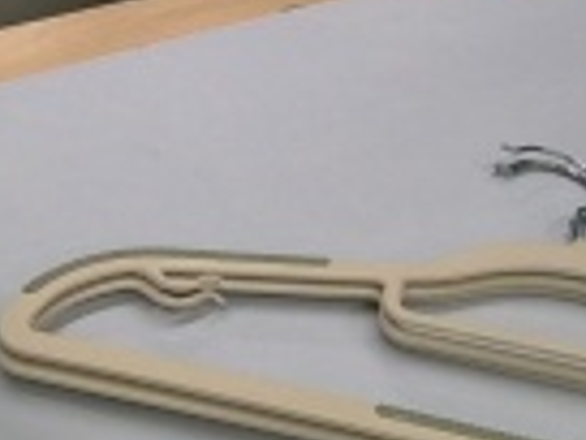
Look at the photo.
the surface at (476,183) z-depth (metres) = 0.462
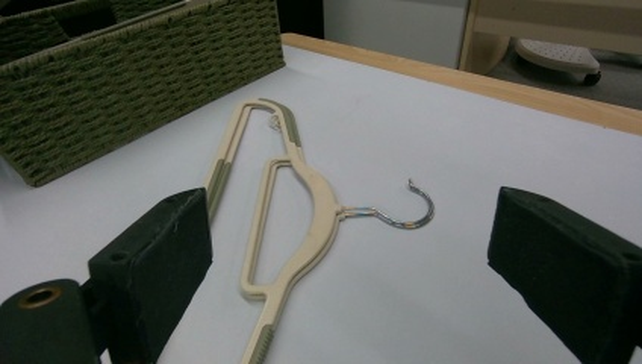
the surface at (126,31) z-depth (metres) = 0.359
